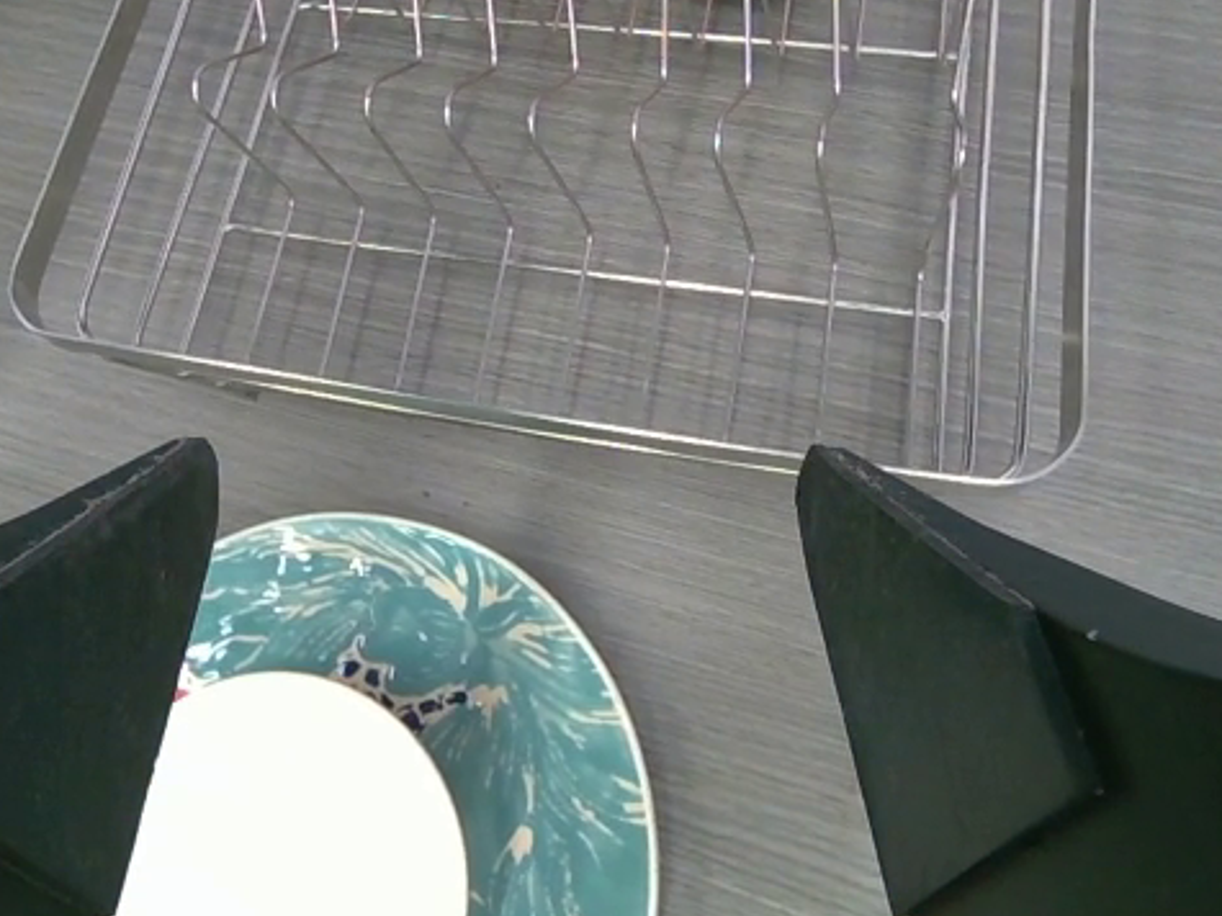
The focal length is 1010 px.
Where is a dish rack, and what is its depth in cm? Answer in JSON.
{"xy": [423, 145], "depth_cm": 43.3}
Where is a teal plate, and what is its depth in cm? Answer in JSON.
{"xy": [405, 611], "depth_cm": 35.0}
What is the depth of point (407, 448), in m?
0.39
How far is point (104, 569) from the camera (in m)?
0.11
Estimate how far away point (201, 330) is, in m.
0.42
